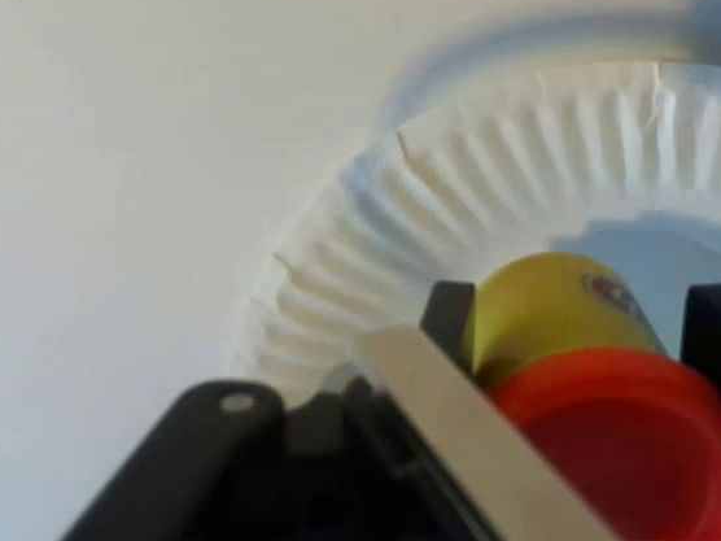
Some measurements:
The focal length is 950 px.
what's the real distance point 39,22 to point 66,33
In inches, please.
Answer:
Around 0.3 inches.
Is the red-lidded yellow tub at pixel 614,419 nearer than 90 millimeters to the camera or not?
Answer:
No.
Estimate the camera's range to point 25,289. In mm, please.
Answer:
Around 296 millimeters.
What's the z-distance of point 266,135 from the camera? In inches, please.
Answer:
Around 9.8 inches.
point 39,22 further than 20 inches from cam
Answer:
No.
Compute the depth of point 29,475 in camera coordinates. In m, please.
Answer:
Around 0.330 meters.
